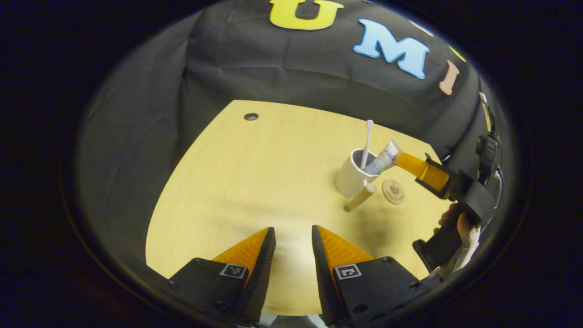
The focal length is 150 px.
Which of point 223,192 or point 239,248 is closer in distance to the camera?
point 239,248

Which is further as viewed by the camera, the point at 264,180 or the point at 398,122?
the point at 398,122

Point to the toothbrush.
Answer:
(365, 150)

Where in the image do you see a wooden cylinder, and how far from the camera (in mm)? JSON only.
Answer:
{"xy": [360, 196], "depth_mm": 262}

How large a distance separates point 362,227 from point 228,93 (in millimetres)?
889

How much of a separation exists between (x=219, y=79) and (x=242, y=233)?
2.674 ft

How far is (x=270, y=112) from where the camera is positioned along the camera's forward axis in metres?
0.56

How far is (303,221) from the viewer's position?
0.29 metres

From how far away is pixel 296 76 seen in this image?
0.56 m

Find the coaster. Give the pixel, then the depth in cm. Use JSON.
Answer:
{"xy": [393, 191], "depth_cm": 35.9}

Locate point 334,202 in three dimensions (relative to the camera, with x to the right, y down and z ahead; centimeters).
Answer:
(10.1, 9.9, 32.8)

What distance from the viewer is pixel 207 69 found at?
523 millimetres

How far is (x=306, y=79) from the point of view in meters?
0.57

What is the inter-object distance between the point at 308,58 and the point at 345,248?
2.392 ft

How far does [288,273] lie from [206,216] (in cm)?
22.6

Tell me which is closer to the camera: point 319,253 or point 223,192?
point 319,253

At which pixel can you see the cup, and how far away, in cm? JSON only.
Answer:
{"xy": [353, 175], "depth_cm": 28.7}

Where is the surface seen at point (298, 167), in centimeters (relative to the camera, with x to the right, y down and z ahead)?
(1.8, 0.4, 38.2)

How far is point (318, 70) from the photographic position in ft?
1.70

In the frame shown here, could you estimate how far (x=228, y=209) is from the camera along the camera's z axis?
0.964 feet

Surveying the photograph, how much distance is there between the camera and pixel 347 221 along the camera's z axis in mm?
300

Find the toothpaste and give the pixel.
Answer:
[381, 159]
